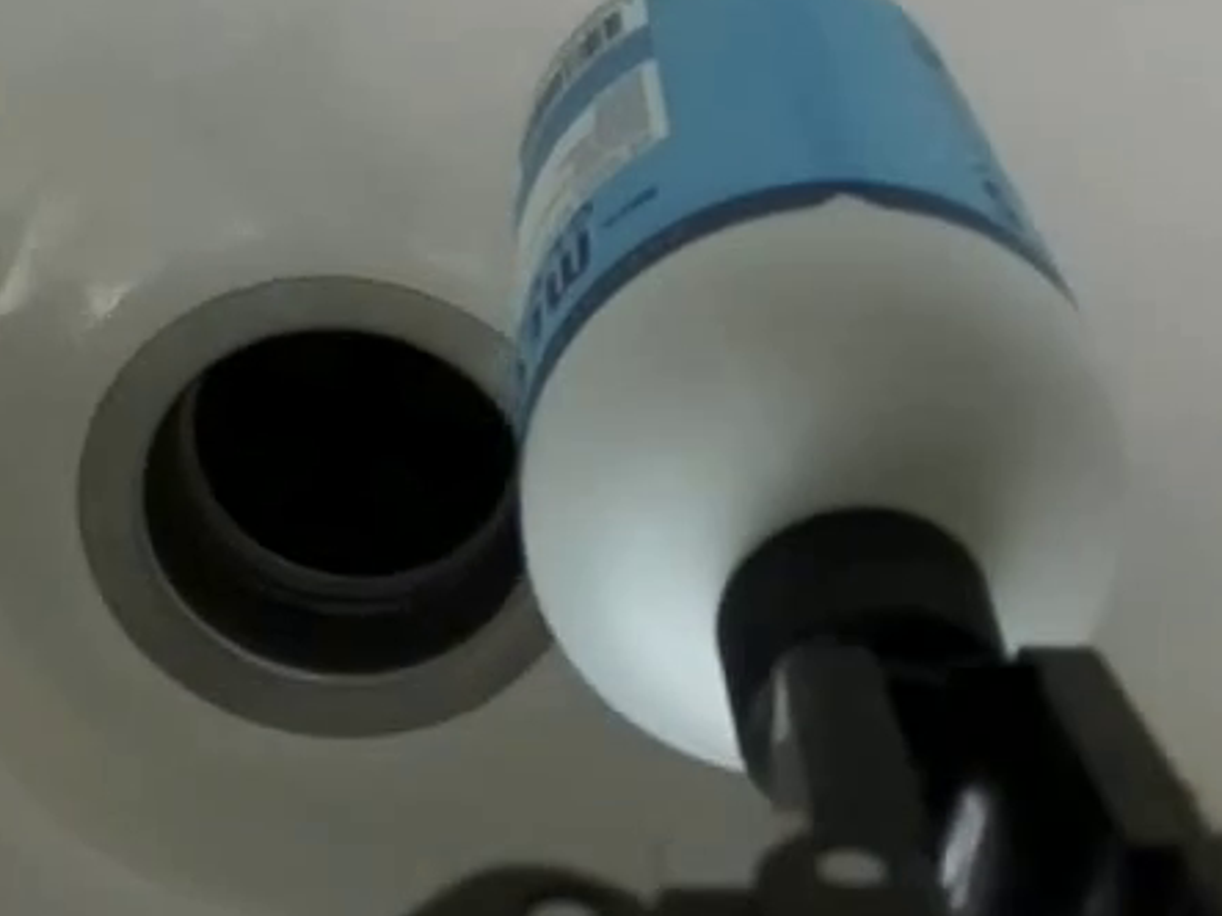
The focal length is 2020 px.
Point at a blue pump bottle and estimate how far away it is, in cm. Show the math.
Pixel: (823, 310)
Edge pixels: (518, 442), (1037, 231)
Size in the image = sqrt((1037 - 518)^2 + (442 - 231)^2) = 560 px
Actual size ≈ 5.5 cm
Depth = focal length * actual size / size in the image = 2020 * 5.5 / 560 = 19.8 cm
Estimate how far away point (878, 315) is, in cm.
18.8
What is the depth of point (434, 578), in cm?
47.3
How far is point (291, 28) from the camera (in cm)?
38.9
